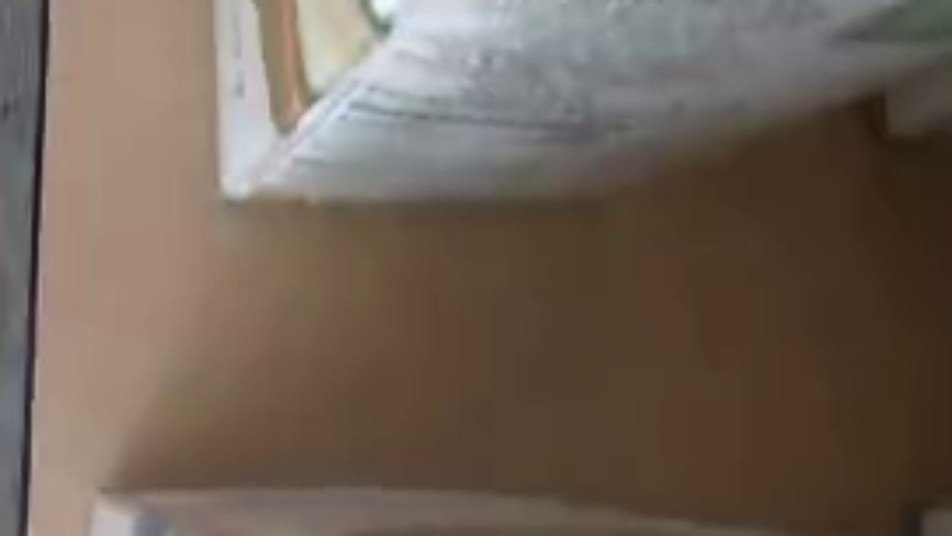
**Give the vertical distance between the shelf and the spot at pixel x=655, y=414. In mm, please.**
roughly 0mm

